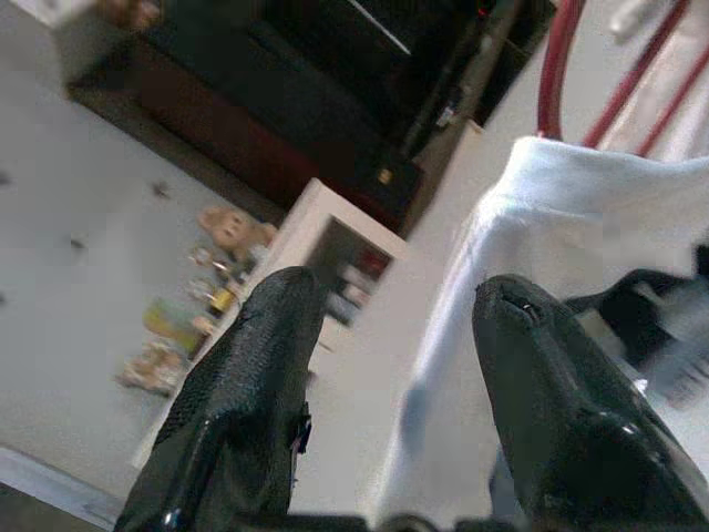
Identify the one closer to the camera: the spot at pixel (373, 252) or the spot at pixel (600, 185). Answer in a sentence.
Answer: The spot at pixel (600, 185) is closer to the camera.
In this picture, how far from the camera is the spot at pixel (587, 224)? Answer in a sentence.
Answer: It's 14.1 centimeters away.
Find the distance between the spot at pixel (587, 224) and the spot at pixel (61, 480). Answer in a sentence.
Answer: I get 128.8 centimeters.
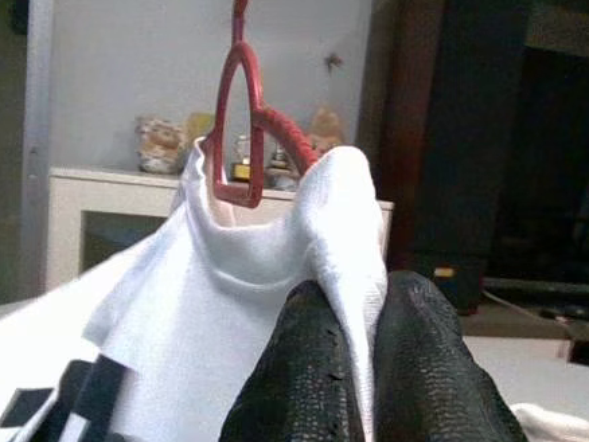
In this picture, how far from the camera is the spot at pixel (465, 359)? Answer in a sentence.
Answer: It's 6.7 centimeters away.
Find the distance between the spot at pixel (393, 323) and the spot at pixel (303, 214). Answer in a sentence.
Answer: I get 3.4 centimeters.
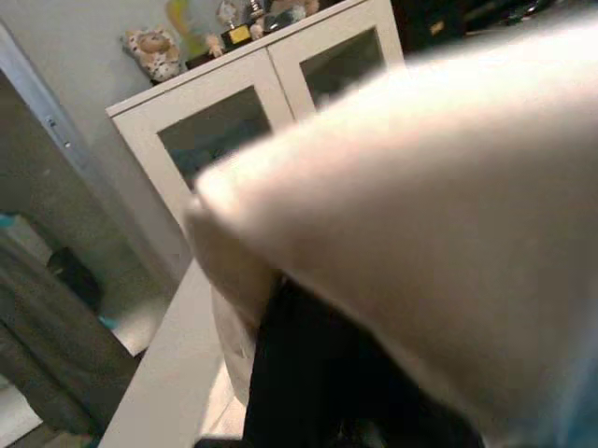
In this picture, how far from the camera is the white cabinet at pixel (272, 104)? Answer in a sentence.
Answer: It's 87.8 centimeters away.
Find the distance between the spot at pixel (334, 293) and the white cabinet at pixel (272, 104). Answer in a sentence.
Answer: I get 86.3 centimeters.
